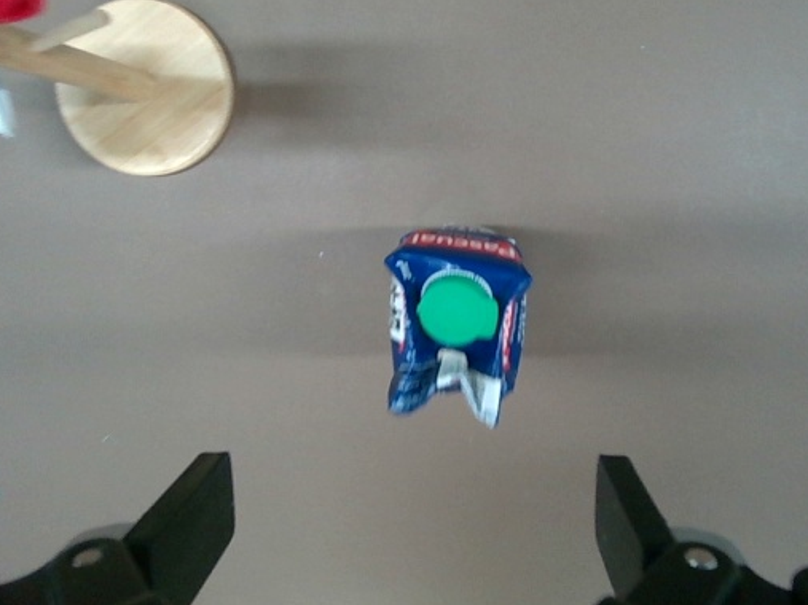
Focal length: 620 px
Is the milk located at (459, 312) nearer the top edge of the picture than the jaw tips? yes
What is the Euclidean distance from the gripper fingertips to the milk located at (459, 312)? around 11.6 centimeters
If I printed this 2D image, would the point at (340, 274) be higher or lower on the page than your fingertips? higher
